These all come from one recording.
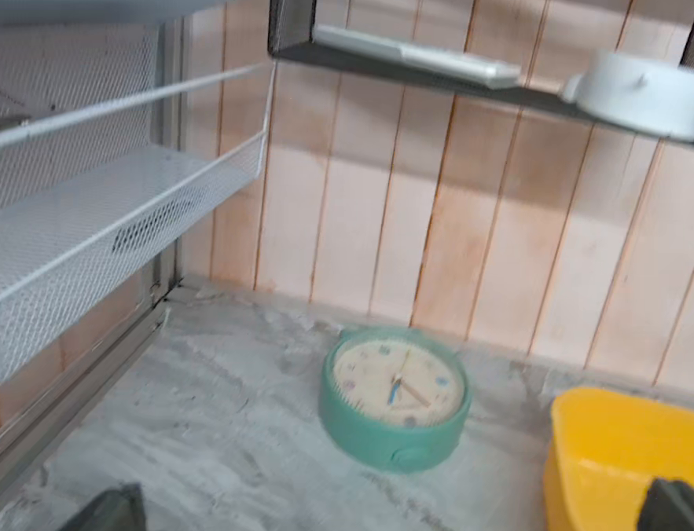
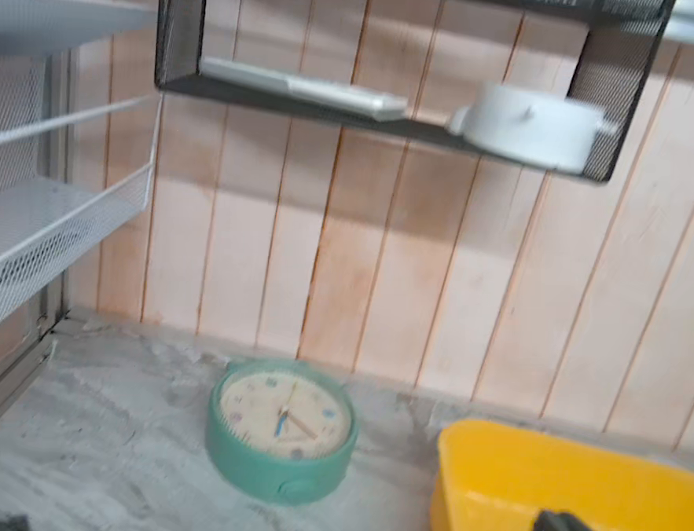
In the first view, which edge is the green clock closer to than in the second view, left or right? right
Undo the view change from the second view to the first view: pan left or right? right
